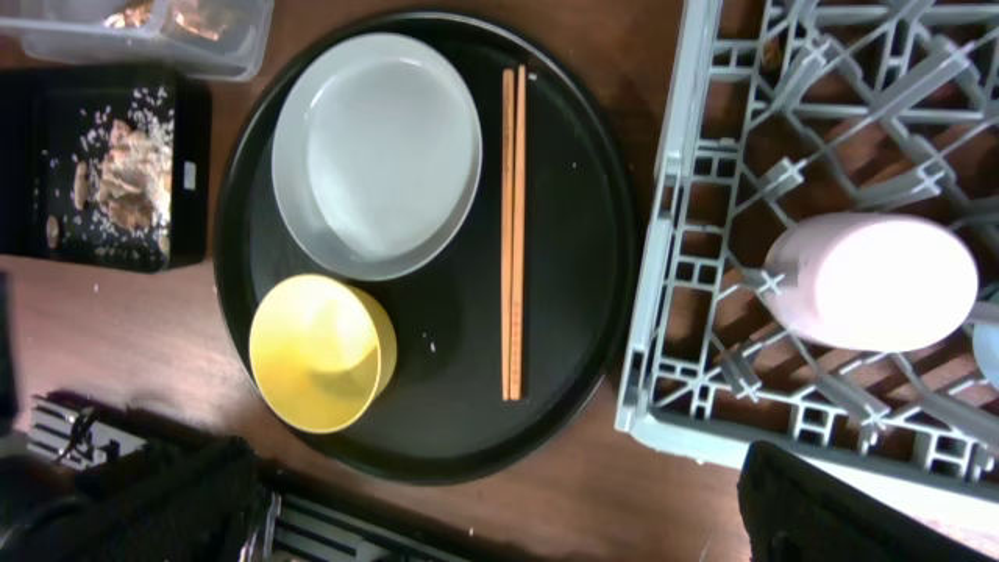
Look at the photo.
How far to go forward till I'm level with the light-blue cup at (987, 352)? 0.154 meters
Is the light-blue cup at (987, 352) found on the right side of the jaws from the camera's view? yes
Are the gripper fingertips closer than 0.5 meters to the pink cup at (874, 281)? yes
